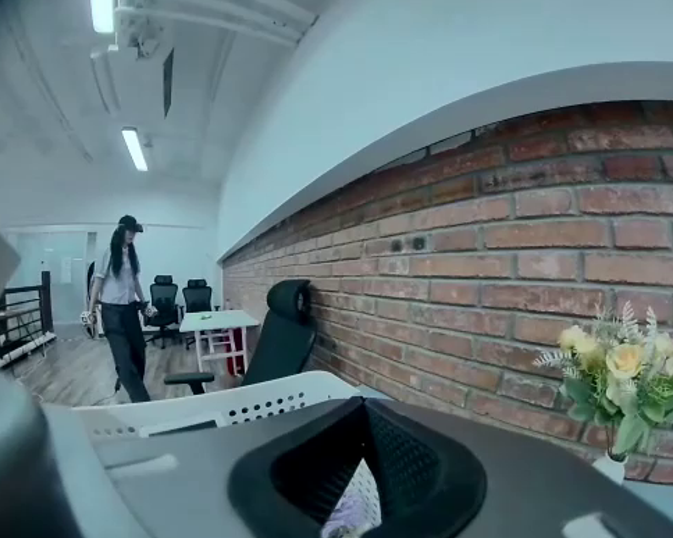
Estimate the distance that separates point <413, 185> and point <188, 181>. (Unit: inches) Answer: 173.4 inches
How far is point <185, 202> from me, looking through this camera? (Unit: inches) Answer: 135.8 inches
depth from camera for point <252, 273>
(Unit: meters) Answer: 1.856 meters
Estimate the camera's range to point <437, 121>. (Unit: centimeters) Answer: 34.7 centimeters
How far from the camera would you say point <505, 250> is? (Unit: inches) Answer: 12.8 inches
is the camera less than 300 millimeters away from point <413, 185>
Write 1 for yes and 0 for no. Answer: 0
